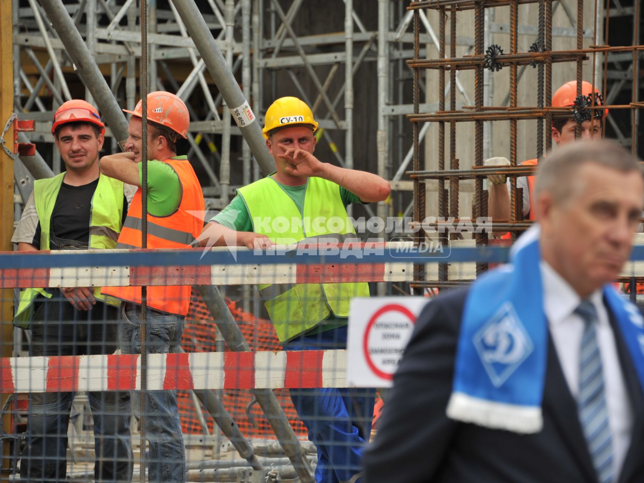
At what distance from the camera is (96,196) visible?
486 inches

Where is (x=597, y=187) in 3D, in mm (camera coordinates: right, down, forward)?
(602, -119, 4241)

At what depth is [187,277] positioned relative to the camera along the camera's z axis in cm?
922

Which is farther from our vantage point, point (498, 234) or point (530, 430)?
point (498, 234)

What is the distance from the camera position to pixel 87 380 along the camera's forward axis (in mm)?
9863

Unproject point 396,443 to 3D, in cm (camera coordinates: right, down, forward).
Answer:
(17, 45, 433)

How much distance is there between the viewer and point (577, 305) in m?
4.39

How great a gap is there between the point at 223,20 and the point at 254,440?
10620 mm

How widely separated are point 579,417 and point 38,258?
15.4ft

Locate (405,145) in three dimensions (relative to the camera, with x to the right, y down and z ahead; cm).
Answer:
(120, -138, 2791)

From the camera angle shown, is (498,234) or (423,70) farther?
(423,70)

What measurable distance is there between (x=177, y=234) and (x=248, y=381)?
2.30 m

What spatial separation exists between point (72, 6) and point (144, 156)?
1789 centimetres

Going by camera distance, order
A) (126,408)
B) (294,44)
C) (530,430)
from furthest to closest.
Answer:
(294,44) > (126,408) > (530,430)

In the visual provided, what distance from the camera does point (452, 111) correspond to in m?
11.0

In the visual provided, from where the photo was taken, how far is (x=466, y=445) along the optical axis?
4370mm

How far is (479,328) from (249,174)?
19910mm

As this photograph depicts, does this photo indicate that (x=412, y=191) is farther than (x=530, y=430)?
Yes

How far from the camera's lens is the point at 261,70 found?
2617cm

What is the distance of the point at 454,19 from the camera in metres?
11.4

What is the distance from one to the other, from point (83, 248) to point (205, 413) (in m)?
6.05

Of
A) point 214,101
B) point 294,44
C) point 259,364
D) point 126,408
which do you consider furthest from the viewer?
point 214,101

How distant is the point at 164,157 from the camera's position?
12218mm
